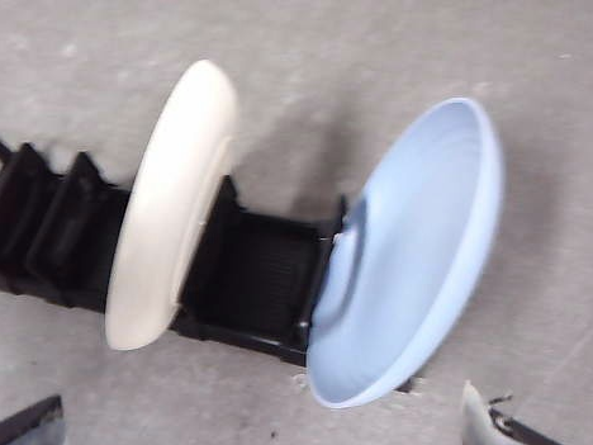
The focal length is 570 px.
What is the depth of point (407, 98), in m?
0.50
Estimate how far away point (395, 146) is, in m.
0.41
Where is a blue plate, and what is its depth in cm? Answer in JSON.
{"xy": [409, 252], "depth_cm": 36.7}
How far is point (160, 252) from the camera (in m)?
0.31
